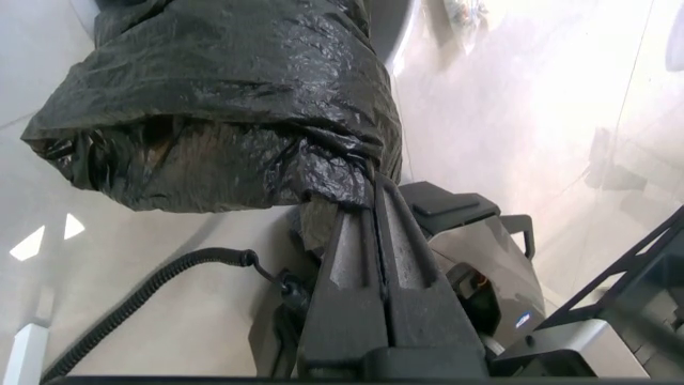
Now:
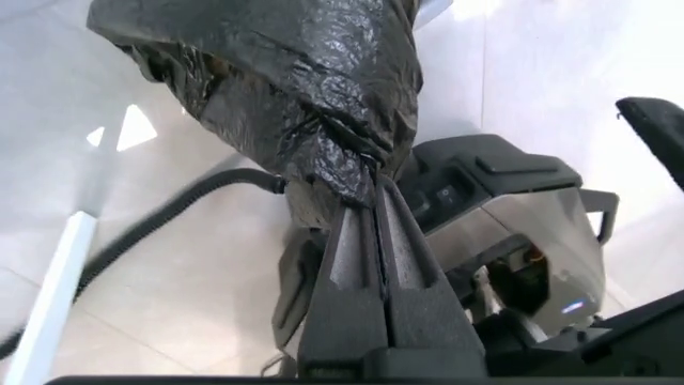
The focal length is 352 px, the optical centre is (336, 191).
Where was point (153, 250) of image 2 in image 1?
[113, 351]
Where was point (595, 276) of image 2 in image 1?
[534, 288]
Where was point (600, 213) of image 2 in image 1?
[521, 233]
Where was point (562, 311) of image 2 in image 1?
[516, 326]
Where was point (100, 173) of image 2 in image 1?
[54, 279]
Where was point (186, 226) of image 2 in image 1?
[148, 317]
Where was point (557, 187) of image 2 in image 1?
[483, 217]
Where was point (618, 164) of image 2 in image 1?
[528, 189]
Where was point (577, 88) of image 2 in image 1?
[481, 133]
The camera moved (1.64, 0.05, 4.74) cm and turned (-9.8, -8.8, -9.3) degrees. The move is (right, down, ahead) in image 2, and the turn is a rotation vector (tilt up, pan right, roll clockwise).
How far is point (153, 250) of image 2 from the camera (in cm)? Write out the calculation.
Match in image 1: (113, 351)
Lens distortion: small
Without the rotation = (113, 351) rotated by (9.8, 8.8, 9.3) degrees = (176, 245)
Parallax in x = 176 - 153 = 23 px
Pixels from centre = 176 - 336 = -160 px
Depth = (focal length * move right - pixels from centre * move ahead) / parallax = (352 * 1.64 - (-160) * 4.74) / 23 = (577.28 - (-758.4)) / 23 = 1335.68 / 23 = 58.1 cm
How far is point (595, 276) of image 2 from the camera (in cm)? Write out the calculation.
Match in image 1: (534, 288)
Lens distortion: small
Without the rotation = (534, 288) rotated by (9.8, 8.8, 9.3) degrees = (587, 269)
Parallax in x = 587 - 595 = -8 px, too small to triangulate
Depth by eye ≈ 57.6 cm
